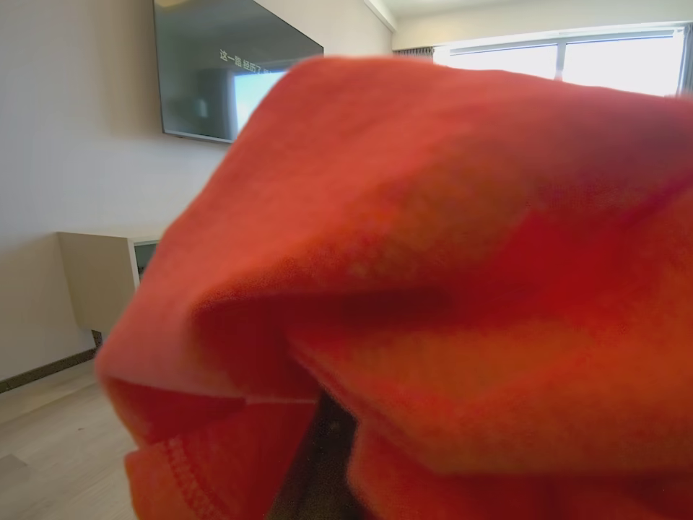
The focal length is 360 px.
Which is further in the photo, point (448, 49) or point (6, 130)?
point (448, 49)

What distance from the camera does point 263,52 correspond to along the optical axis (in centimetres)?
187.3

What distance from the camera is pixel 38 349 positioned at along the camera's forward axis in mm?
1270

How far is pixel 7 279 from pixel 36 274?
0.076 meters

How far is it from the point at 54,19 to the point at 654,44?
11.507 feet

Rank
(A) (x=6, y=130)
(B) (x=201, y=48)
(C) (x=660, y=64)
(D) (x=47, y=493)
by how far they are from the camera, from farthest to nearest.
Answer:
1. (C) (x=660, y=64)
2. (B) (x=201, y=48)
3. (A) (x=6, y=130)
4. (D) (x=47, y=493)

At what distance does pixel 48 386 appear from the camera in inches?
48.94

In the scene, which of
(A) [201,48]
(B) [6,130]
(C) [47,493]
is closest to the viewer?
(C) [47,493]

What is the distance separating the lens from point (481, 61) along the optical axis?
296.4cm

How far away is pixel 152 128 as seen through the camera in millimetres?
1516

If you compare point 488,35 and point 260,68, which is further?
point 488,35

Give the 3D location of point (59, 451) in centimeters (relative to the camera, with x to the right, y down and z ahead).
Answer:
(-71.5, 47.7, 94.2)

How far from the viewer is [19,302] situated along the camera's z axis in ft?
3.982

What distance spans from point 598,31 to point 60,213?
3426 millimetres

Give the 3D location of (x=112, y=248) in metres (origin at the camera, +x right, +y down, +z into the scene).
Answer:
(-0.720, -0.037, 1.177)

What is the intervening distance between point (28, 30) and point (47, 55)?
76 millimetres

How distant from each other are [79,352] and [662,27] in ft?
12.679

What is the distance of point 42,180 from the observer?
4.031 ft

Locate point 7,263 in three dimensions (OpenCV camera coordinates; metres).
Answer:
(-1.042, 0.010, 1.177)

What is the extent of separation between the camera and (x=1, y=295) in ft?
3.834

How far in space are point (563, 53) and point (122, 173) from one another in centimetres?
313.8

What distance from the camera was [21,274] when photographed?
120.8 cm
